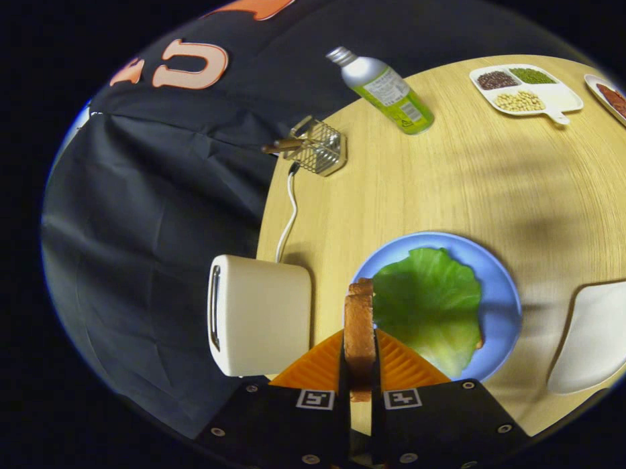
camera to point (x=294, y=232) distance pls
Use centimeters. Roughly is fine. Say it as you would aloud.

forty-nine centimetres

How far from the leafy greens seen at (x=429, y=307) is the blue plate seen at (x=502, y=295)? Use centimeters. Roughly is fine. Say it as you would aloud.

eight centimetres

Give me the depth of the blue plate seen at (x=502, y=295). Use centimeters. Roughly is fine. Say it as you would aloud.

thirteen centimetres

From where this photo was taken, how far away is the leafy greens seen at (x=429, y=307)? Use centimeters. Roughly is fine. Say it as you would aloud.

eighteen centimetres

